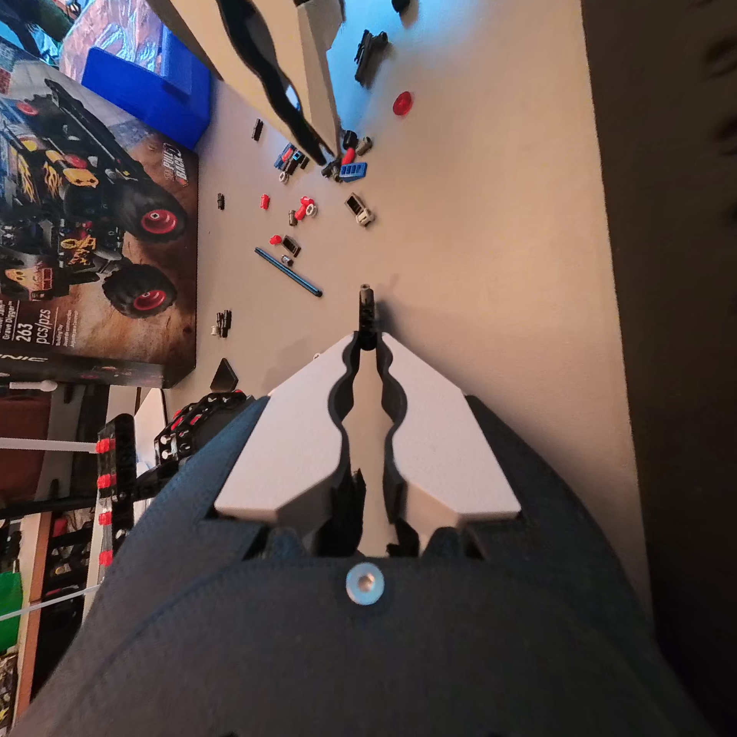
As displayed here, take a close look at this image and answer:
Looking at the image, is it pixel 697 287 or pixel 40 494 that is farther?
pixel 40 494

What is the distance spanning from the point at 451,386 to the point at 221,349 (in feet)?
0.793

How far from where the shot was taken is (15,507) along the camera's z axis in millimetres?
996

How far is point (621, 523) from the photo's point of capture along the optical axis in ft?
0.311

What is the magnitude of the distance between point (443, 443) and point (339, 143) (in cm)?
19.9

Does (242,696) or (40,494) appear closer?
(242,696)

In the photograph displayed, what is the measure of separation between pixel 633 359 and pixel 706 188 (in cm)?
4.5

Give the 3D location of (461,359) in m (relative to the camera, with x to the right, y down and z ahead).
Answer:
(0.040, -0.004, 0.134)

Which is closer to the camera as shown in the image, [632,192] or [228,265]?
[632,192]

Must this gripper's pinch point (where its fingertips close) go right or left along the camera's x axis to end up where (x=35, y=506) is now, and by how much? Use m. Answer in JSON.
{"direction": "left", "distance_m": 1.115}

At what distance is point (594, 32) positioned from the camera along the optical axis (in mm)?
104

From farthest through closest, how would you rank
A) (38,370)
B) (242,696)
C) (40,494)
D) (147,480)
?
(40,494) → (38,370) → (147,480) → (242,696)

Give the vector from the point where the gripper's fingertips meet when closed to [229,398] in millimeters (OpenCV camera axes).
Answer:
(-83, 33, 32)

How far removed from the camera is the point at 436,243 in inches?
5.83

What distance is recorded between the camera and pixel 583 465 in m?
0.102

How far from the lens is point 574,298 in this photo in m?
0.109

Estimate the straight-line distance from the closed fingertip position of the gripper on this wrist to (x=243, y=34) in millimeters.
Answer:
177

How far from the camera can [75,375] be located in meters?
0.275

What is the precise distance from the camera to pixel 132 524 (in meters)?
0.139

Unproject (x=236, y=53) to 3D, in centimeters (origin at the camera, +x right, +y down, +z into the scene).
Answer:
(-7.0, -16.6, 16.3)

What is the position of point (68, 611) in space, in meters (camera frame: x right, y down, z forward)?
(-1.450, 1.175, 1.497)

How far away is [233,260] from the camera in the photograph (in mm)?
283

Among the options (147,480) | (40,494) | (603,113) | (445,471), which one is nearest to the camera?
(445,471)

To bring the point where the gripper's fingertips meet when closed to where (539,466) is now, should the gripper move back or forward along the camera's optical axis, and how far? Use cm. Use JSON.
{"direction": "back", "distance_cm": 7.9}

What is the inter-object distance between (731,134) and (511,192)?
0.062 metres

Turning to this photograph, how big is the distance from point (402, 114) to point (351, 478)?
7.88 inches

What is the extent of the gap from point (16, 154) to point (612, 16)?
0.385 m
